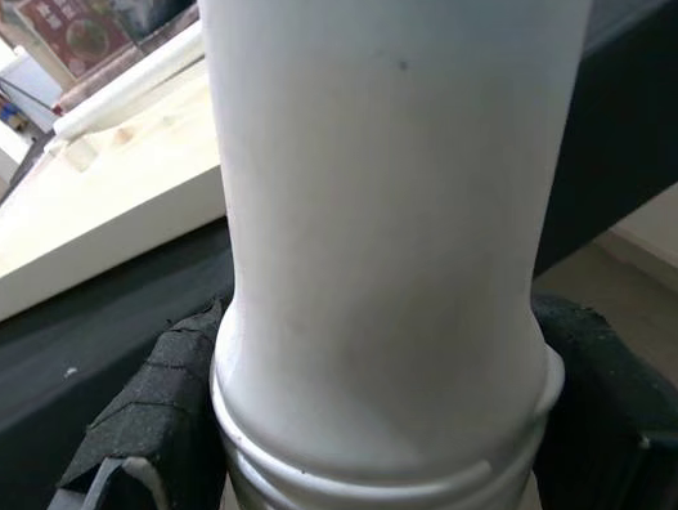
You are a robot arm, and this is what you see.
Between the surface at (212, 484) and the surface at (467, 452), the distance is 4 centimeters.
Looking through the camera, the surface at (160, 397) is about 7 centimeters away.
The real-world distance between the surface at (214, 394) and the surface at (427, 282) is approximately 3 centimeters.
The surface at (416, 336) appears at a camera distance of 6 centimeters.
